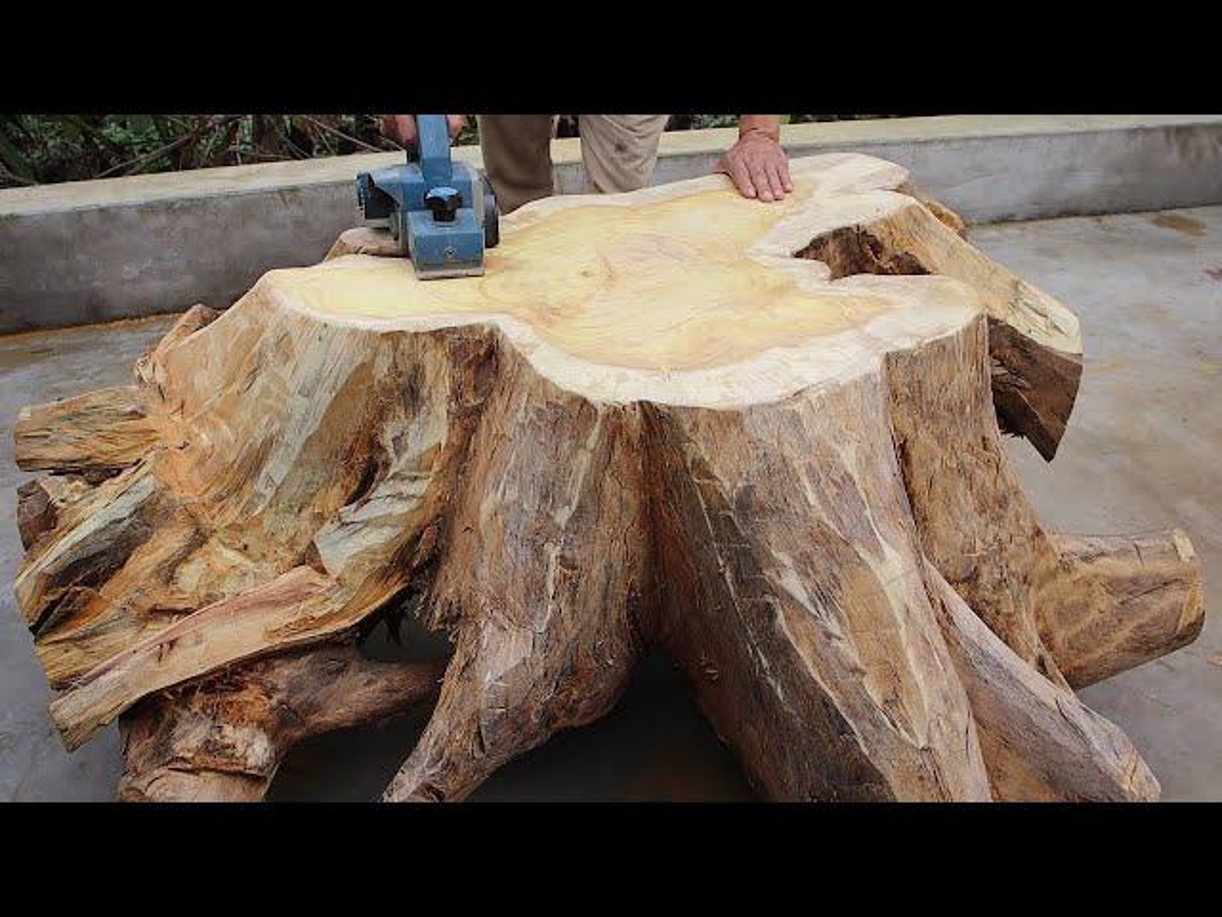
[INFO] the brown trousers at (598,153) camera range (meters): 2.57
[INFO] lens-to-blue power tool at (434,205) distance (meters): 1.74
[INFO] depth of the surface at (434,193) (meters): 1.73
[INFO] estimated 3D distance, the surface at (434,193) to the brown trousers at (598,153) (meters): 0.89
[INFO] depth reading for the surface at (674,398) (meters): 1.48
[INFO] real distance the blue power tool at (434,205) to the surface at (403,512) (meters): 0.36
[INFO] camera range to the surface at (403,512) (meters): 1.60
